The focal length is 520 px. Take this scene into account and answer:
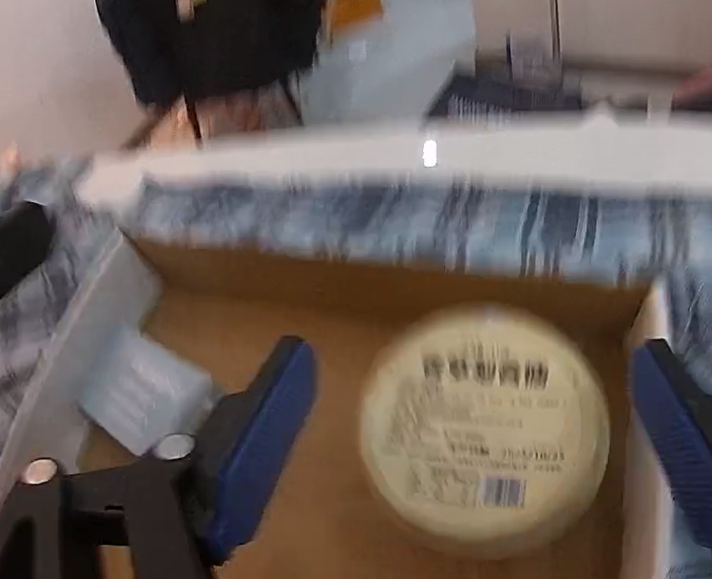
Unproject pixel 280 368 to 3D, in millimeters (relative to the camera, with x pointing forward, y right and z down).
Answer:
(102, -15, 16)

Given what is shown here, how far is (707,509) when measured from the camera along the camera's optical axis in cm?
6.2

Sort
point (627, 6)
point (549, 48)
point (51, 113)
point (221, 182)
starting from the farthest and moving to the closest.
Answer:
point (51, 113) > point (549, 48) > point (627, 6) > point (221, 182)

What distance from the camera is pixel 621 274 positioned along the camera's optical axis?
19.2cm

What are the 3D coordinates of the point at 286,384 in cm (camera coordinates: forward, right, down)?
(10.1, -1.4, 1.9)

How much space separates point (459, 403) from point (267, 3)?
4.162 ft

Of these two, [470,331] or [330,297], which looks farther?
[330,297]

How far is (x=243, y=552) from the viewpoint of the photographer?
0.180 m

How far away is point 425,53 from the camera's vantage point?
1.712m

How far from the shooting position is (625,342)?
165mm

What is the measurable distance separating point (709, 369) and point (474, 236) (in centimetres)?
12.0

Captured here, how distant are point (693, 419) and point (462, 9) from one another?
2155 millimetres

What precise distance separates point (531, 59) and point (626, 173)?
1365 millimetres

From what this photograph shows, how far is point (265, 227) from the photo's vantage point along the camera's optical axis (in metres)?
0.273

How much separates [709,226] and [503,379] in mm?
133

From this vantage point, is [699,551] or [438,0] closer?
[699,551]

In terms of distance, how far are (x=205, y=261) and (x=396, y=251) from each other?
0.292 ft

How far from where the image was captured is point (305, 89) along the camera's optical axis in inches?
70.38

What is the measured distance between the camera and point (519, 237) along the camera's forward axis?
22.1cm

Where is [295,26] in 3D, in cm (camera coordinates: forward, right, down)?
(122.2, -18.7, -67.5)

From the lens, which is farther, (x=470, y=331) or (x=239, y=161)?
(x=239, y=161)

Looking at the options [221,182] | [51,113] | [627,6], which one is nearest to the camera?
[221,182]

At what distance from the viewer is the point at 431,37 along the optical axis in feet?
5.803
